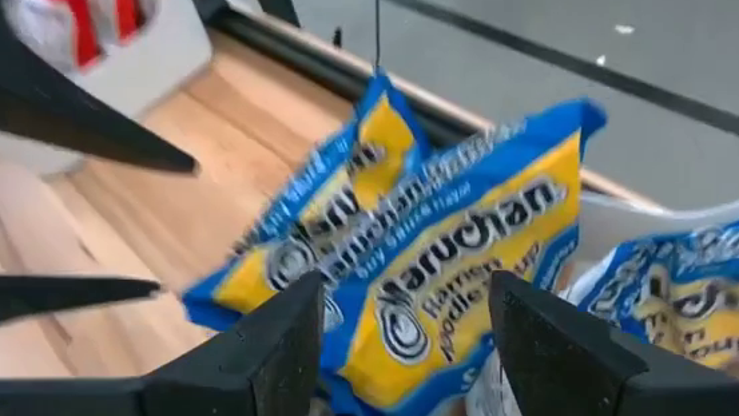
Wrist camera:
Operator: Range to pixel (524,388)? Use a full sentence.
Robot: Measured from the camera, pixel (524,388) is 8.7 centimeters away.
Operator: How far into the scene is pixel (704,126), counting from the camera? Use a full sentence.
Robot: In this image, the depth of pixel (704,126) is roughly 118.0 centimeters.
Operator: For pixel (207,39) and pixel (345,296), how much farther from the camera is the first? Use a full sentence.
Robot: Seen from the camera, pixel (207,39) lies further off than pixel (345,296) by about 21.9 centimeters.
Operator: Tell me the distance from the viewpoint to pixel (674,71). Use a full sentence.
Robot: The camera's distance to pixel (674,71) comes out to 130.0 centimeters.
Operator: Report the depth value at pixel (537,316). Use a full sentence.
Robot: From the look of it, pixel (537,316) is 8.1 centimeters from the camera.
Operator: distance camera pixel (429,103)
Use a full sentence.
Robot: From the viewpoint of this photo, pixel (429,103) is 29.5 centimeters away.
